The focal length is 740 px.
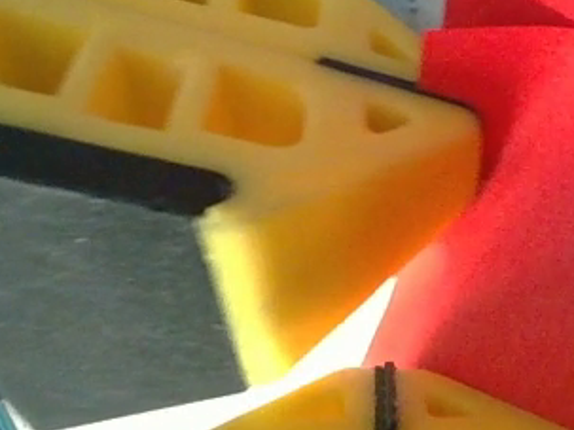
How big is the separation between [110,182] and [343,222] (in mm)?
25

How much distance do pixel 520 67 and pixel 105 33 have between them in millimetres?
48

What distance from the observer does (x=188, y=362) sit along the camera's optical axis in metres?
0.088

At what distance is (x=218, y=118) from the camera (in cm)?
8.0

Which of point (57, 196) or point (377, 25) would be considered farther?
point (377, 25)

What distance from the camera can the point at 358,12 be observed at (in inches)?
3.67

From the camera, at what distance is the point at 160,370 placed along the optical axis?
89 mm

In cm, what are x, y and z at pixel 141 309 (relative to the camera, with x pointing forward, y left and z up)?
(8.0, 1.5, -0.9)

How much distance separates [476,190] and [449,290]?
0.014 meters

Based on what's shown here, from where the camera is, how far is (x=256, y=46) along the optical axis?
84mm

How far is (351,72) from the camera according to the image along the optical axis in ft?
0.281

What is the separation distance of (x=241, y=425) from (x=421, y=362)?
1.27 inches

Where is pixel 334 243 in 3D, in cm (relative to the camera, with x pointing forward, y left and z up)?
(8.0, -0.5, -0.3)

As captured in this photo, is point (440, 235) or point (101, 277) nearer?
point (101, 277)

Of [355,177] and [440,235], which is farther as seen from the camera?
[440,235]

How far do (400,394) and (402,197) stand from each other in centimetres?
2.2

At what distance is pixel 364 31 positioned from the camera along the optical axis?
0.091 metres

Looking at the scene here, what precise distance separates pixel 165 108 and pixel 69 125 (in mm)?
16

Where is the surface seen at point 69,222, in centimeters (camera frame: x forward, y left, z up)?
(6.9, 1.9, -0.1)

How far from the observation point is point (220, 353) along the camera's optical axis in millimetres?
86

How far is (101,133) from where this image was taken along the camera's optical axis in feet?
0.229
